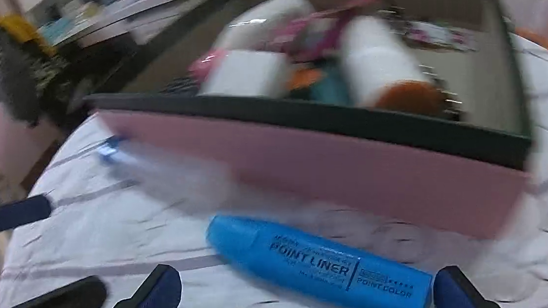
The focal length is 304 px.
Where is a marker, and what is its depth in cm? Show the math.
Pixel: (321, 269)
Opposite edges: (308, 297), (328, 239)
Size in pixels = √((328 − 308)² + (297 − 239)²) = 61 px
Real size ≈ 2.5 cm
Distance = focal length × real size / size in pixels = 304 × 2.5 / 61 = 12.5 cm
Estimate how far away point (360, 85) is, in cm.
14.6
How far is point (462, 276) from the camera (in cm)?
9.3
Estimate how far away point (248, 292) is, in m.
0.13
